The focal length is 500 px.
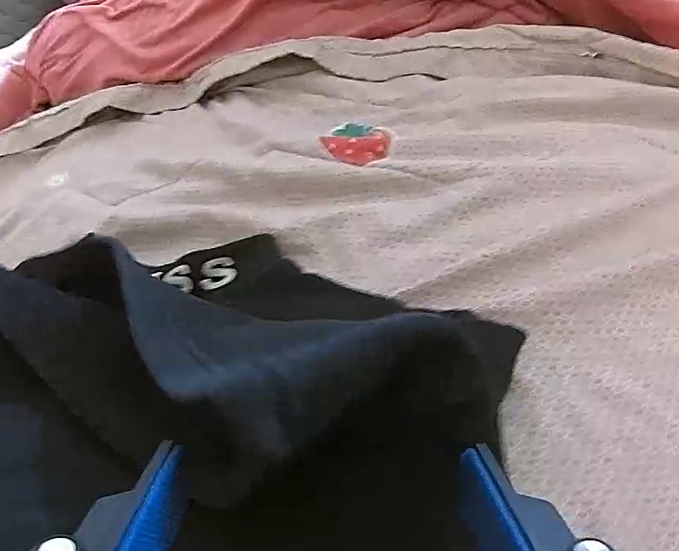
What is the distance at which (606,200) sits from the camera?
259mm

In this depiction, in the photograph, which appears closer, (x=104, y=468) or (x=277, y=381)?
(x=277, y=381)

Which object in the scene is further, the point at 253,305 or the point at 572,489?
the point at 253,305

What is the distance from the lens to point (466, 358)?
15.3 centimetres

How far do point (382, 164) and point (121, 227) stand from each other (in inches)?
7.26

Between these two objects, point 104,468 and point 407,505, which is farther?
point 104,468

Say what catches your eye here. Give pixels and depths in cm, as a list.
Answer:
- strawberry-print bedspread (613, 216): 24.8 cm

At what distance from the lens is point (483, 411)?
0.163m

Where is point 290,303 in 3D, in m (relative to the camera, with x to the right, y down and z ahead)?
(-0.024, 0.013, 0.240)

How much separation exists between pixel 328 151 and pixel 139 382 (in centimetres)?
20.8

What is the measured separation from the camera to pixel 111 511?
8.0cm

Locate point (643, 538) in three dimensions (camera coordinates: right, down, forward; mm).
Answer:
(106, 87, 129)

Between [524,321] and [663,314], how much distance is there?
70 millimetres

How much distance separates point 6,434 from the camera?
191 millimetres

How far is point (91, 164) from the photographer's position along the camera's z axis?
0.434m

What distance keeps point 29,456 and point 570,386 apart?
238mm

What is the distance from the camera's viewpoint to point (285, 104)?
0.418m

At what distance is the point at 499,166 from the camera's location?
296mm
